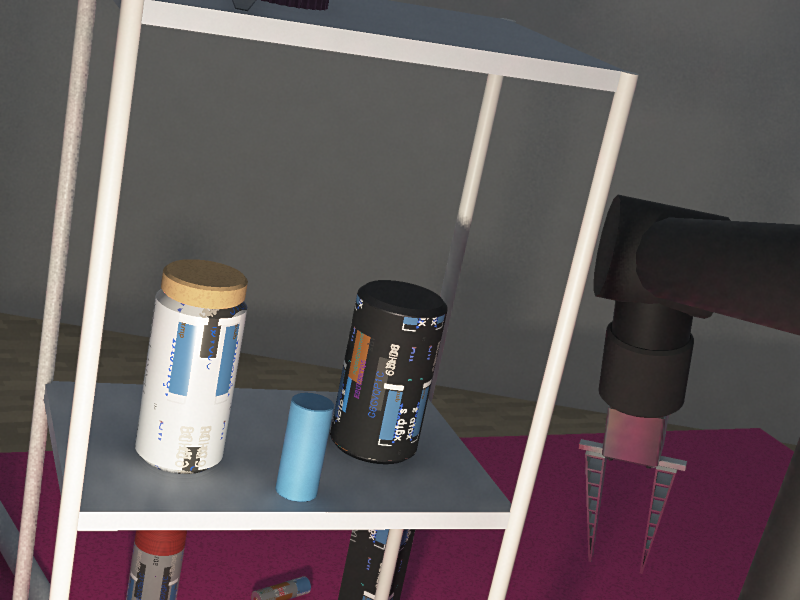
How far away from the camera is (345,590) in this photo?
3.894ft

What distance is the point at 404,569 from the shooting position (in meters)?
1.191

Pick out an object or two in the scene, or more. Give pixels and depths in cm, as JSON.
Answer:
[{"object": "bottle", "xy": [156, 564], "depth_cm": 119.0}, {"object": "can", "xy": [387, 371], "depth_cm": 89.4}]

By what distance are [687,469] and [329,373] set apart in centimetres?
179.4

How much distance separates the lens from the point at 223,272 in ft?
2.746

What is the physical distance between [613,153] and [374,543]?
0.503 m

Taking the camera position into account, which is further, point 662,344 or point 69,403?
point 662,344

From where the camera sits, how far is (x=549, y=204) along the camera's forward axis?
343.4 cm

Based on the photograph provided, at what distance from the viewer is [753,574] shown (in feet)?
2.256

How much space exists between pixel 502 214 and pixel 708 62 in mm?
669

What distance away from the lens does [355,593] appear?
118.2 centimetres

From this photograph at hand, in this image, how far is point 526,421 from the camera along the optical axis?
3.478m

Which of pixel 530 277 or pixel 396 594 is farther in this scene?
pixel 530 277

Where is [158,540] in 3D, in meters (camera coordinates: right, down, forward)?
(-0.225, 0.224, 1.182)

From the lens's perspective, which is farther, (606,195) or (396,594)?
(396,594)

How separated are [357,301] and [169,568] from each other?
16.94 inches

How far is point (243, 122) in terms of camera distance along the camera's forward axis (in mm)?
3330

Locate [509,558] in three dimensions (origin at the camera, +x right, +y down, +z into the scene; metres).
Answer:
(0.078, 0.183, 0.899)
